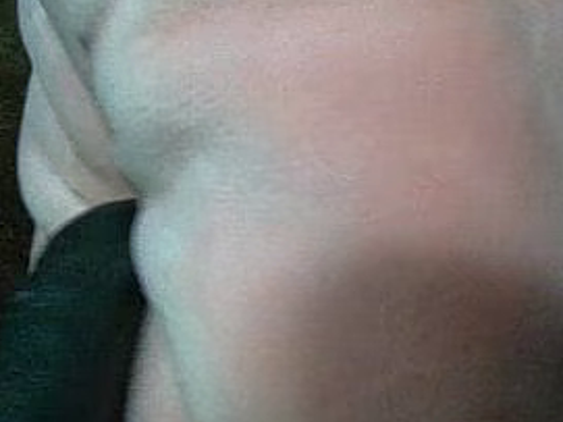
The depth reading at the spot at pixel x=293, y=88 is 7.3 cm.
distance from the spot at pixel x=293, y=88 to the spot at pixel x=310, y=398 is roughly 2.6 cm
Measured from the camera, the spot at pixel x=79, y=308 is 6.9 cm away.
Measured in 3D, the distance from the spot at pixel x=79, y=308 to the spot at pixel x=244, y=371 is 1.4 cm.
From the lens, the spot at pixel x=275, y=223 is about 7.1 cm away.
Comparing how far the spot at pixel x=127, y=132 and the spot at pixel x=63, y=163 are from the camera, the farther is the spot at pixel x=63, y=163.
